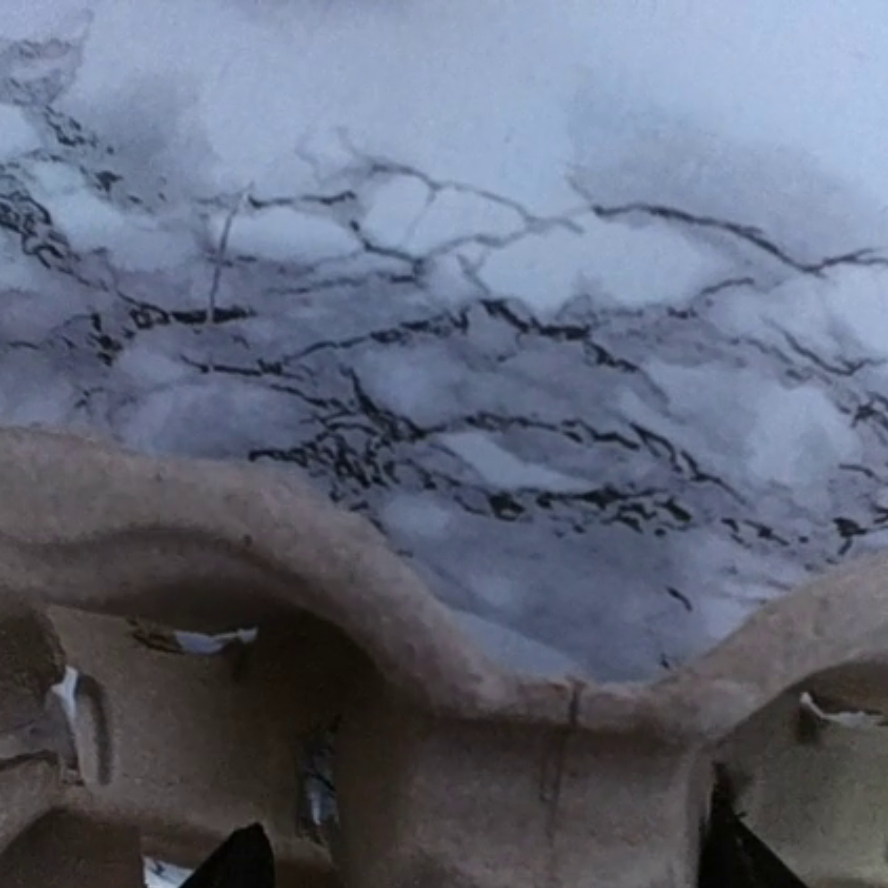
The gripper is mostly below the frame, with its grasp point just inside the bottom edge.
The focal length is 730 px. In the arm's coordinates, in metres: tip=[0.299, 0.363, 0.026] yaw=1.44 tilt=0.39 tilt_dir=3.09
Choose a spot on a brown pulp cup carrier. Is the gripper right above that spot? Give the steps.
Brown pulp cup carrier: pixel (508, 863)
Where the gripper would land: (487, 867)
Error right in the picture ≈ 0.003 m
Error up in the picture ≈ 0.015 m
Picture right, in the arm's axes = (cos(yaw), sin(yaw)) = (cos(1.44), sin(1.44)) = (0.130, 0.991)
Picture up, in the arm's axes = (-sin(yaw), cos(yaw)) = (-0.991, 0.130)
Move = error right × picture right + error up × picture up = 0.003 × (0.130, 0.991) + 0.015 × (-0.991, 0.130) = (-0.014, 0.005) m
Goal = tip + move = (0.299, 0.363) + (-0.014, 0.005) = (0.285, 0.368) m
Distance to move = √((-0.014)² + 0.005²) = 0.015 m
Lined up (within 0.02 m)? 0.015 < 0.02, so yes
